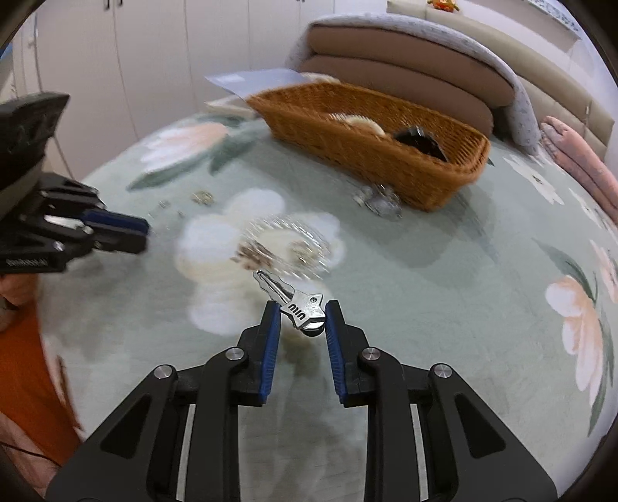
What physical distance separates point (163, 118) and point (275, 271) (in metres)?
1.185

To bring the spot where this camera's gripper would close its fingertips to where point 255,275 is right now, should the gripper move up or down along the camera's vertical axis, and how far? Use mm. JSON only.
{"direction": "up", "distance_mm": 20}

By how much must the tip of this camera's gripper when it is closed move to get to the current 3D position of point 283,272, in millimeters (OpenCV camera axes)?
(-14, -19, 34)

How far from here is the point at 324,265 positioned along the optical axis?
16.8 cm

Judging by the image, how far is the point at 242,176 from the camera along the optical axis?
24.2 cm

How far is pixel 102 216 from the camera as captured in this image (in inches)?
5.04

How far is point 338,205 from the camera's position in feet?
0.691

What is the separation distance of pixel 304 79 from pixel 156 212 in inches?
19.86

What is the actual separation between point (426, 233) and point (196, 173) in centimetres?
25.1

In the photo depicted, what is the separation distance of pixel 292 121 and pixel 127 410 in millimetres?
272

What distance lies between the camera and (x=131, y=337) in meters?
0.123

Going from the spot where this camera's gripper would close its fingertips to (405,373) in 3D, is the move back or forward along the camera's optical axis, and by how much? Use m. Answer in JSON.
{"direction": "back", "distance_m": 0.059}

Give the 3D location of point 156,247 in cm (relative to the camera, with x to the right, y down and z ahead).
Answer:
(-12.3, 0.0, 17.5)

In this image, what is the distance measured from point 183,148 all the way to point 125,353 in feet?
0.950

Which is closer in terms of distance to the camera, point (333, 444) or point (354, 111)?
point (333, 444)

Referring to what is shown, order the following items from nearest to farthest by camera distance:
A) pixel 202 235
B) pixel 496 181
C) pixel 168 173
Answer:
pixel 202 235 < pixel 168 173 < pixel 496 181

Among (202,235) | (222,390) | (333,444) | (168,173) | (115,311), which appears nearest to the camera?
(222,390)

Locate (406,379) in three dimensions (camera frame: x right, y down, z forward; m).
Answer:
(0.036, 0.045, 0.067)

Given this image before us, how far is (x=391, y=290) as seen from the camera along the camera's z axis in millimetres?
154

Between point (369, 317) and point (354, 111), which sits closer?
point (369, 317)

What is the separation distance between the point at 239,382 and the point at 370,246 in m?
0.141

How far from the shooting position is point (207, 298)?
0.147m

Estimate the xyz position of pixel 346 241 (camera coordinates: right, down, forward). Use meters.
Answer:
(0.035, -0.005, 0.183)

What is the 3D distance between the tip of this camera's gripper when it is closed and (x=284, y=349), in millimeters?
24

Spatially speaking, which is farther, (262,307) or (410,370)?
(262,307)

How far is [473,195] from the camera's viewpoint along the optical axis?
240 mm

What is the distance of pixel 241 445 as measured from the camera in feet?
0.292
